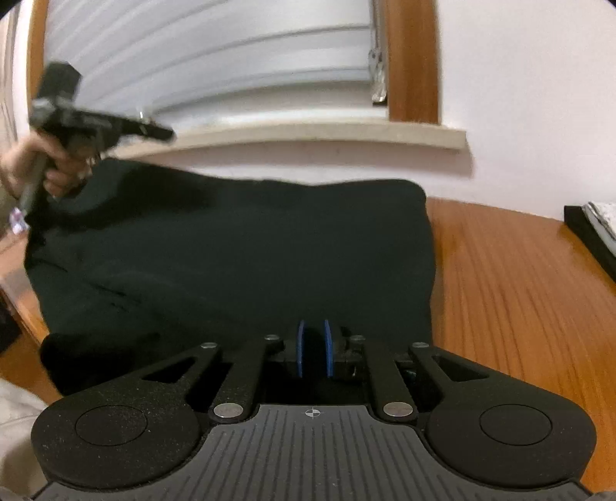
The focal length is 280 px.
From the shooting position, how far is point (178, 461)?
0.04 meters

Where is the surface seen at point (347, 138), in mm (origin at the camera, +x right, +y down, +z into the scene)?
(55, -184, 399)

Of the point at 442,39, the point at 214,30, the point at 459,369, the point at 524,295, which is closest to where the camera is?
the point at 459,369

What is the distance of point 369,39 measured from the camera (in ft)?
1.21

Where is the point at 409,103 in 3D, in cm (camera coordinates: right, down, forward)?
(14.9, -23.8, 36.8)

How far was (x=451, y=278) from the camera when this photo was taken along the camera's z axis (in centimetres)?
24.5

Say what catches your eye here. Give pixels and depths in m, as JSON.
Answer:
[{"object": "orange-brown wooden bench", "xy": [512, 278], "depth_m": 0.237}]

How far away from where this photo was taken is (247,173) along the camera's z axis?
0.52 metres

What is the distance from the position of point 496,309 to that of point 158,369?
234 mm

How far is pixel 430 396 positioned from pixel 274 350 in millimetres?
54

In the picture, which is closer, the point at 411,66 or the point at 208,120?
the point at 411,66

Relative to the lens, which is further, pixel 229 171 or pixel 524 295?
pixel 229 171

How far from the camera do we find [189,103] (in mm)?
542

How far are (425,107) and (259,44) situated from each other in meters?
0.33

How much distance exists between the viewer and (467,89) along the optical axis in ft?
1.07

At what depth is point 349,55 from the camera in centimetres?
39.6

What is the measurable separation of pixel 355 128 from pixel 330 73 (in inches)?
5.72

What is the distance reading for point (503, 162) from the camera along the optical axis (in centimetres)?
36.0
